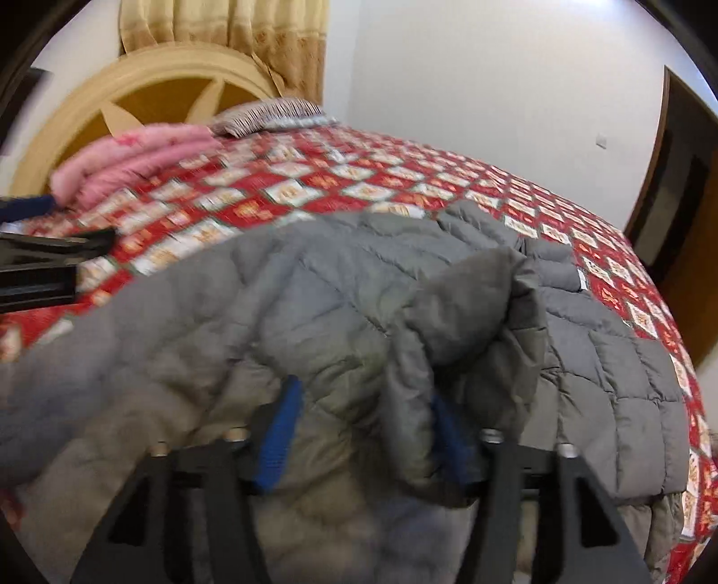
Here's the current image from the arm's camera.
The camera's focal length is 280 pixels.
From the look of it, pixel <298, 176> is 0.49 metres from the camera.
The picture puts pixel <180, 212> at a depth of 0.35 metres.
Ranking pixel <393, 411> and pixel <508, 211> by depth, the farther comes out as pixel <508, 211>.
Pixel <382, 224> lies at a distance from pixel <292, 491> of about 0.25 metres.
